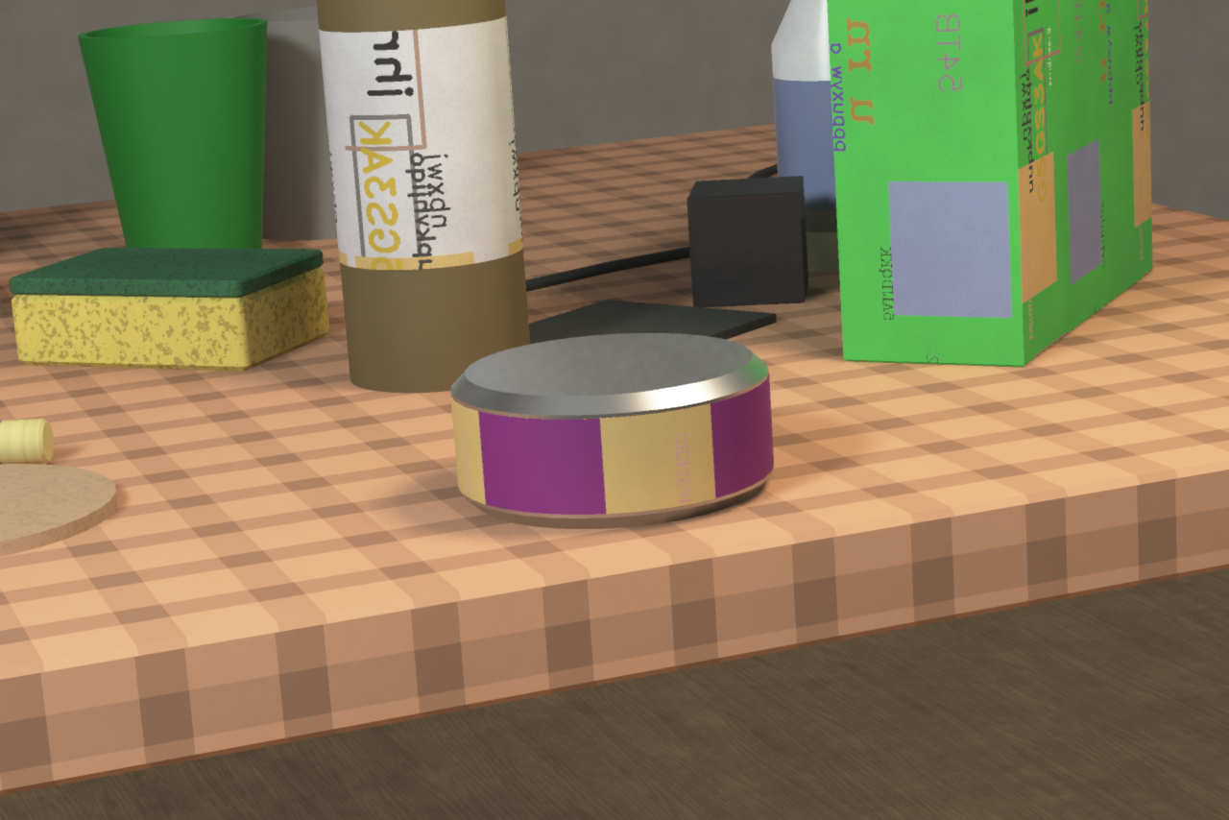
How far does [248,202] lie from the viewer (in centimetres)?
111.0

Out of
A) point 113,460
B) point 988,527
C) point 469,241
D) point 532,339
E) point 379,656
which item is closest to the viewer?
point 379,656

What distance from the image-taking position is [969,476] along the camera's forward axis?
2.351ft

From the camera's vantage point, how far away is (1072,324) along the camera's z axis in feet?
2.907

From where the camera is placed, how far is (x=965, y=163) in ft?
2.730

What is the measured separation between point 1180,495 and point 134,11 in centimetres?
380.1

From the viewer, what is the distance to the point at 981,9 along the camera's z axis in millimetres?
818

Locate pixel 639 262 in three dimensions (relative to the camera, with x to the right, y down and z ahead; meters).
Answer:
(0.010, -0.058, 1.055)

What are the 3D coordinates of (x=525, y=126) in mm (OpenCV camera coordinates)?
(-147, -470, 4468)

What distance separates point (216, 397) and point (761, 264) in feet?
0.682

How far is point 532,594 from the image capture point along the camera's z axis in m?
0.650

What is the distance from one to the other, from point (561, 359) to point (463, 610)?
0.106 m

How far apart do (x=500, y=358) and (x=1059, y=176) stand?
0.744ft

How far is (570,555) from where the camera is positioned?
0.668 metres

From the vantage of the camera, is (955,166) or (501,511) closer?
(501,511)

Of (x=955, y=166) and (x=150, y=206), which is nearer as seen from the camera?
(x=955, y=166)

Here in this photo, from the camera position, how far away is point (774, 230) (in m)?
0.960
